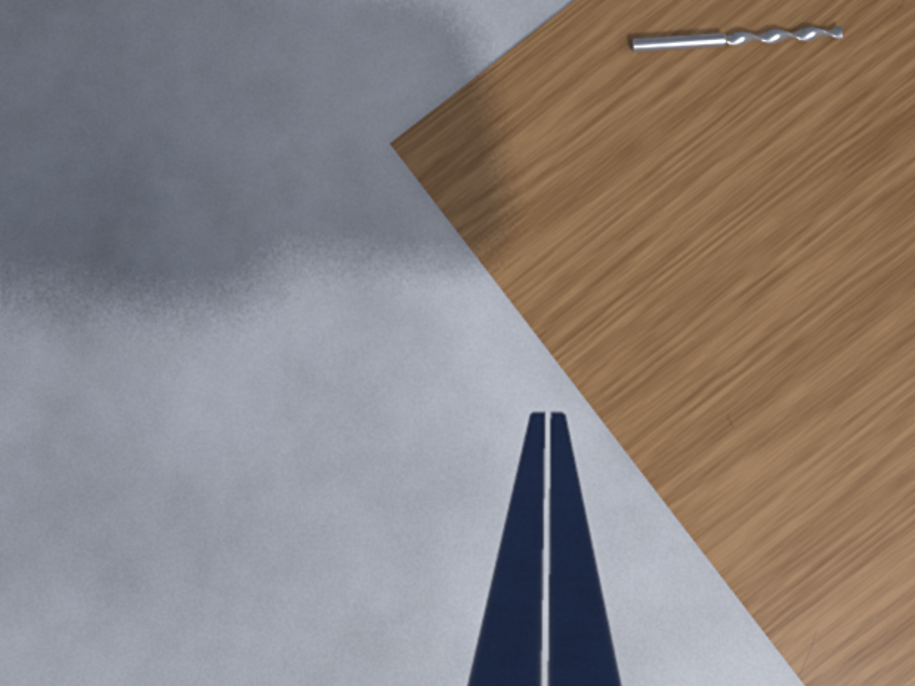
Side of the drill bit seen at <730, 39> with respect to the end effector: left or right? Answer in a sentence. To bring the tool in line with the drill bit seen at <730, 39>, nudge it right.
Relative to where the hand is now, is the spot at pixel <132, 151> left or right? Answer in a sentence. Horizontally, the spot at pixel <132, 151> is offset from the gripper to the left.
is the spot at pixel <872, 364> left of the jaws no
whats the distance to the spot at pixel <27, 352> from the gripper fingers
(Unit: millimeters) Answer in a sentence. From the fingertips, the distance to the spot at pixel <27, 352> comes to 195 millimeters.
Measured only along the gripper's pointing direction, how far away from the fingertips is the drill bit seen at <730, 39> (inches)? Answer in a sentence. In the gripper's forward direction, the gap from the tips to the drill bit seen at <730, 39> measures 5.2 inches.
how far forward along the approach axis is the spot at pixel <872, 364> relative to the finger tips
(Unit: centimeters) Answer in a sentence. In the pointing direction, the distance still to close between the jaws and the spot at pixel <872, 364> is 6.6 centimeters.
